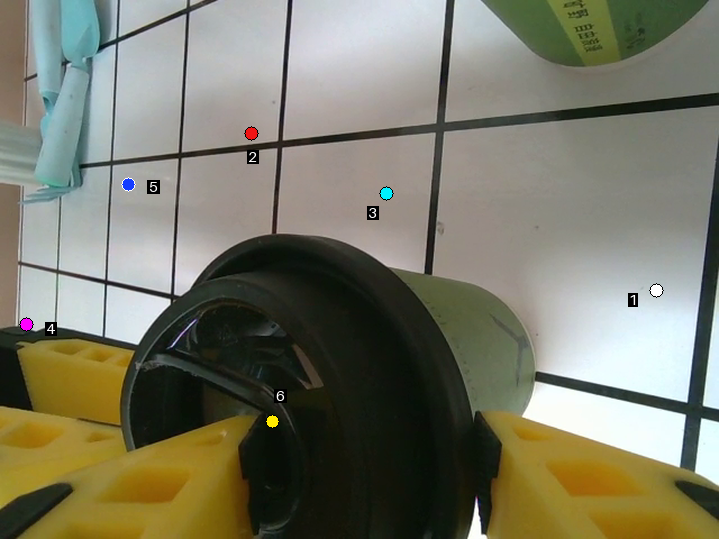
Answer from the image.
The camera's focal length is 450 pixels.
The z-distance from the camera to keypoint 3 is 21.2 centimetres.
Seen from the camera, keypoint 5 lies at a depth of 35.1 centimetres.
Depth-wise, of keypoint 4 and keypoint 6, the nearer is keypoint 6.
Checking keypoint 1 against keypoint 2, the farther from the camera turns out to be keypoint 2.
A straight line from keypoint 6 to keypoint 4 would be 52.5 centimetres long.
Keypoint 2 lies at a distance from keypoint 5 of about 14.6 centimetres.
